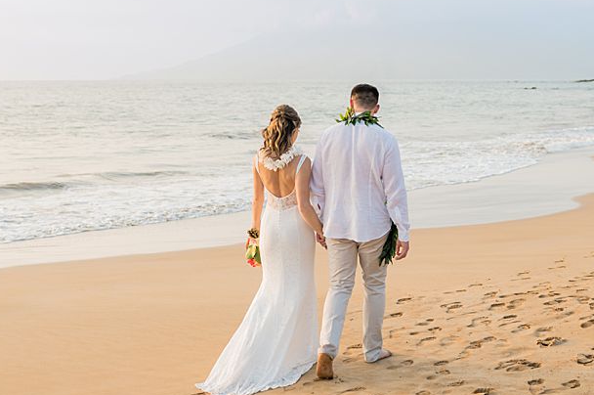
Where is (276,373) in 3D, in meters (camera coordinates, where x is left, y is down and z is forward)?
(0.13, 1.19, 5.36)

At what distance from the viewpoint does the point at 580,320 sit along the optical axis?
20.4 ft

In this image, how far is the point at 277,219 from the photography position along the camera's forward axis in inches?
212

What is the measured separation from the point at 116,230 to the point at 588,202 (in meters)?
8.47

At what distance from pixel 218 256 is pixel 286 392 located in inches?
208

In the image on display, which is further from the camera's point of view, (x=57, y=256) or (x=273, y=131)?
(x=57, y=256)

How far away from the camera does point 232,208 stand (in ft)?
48.9

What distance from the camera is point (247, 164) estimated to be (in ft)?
76.1

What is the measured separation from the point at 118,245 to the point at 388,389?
24.1 ft

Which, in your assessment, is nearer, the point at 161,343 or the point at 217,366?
the point at 217,366

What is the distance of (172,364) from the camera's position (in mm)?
6171

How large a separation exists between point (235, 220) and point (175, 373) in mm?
7783

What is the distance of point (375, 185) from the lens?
526 centimetres

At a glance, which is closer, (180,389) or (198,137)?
(180,389)

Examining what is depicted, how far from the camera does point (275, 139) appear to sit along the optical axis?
5.14m

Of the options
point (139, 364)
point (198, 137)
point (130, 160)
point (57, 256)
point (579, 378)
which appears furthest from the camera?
point (198, 137)

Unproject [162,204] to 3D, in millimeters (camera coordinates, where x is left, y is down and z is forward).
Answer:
(2685, 127, 15434)

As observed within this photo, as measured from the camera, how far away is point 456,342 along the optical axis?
5.98 meters

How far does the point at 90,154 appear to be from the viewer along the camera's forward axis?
26.4 meters

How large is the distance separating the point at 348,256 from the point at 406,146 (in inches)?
936

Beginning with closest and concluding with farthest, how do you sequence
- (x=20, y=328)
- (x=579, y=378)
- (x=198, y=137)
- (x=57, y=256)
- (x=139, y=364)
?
(x=579, y=378) → (x=139, y=364) → (x=20, y=328) → (x=57, y=256) → (x=198, y=137)

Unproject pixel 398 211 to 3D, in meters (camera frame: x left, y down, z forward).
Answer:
(-0.69, 0.09, 5.18)

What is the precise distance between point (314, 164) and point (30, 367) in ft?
9.50
